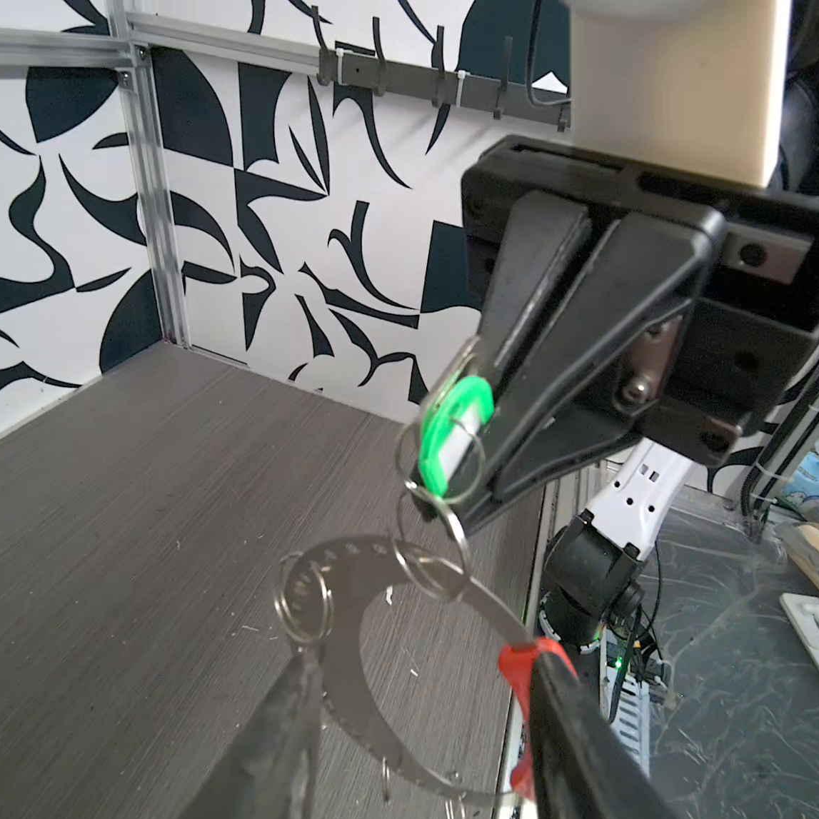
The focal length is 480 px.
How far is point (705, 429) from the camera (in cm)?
13.8
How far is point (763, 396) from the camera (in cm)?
12.9
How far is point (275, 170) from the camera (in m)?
0.720
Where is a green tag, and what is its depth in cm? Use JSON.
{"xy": [468, 403], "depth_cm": 9.5}
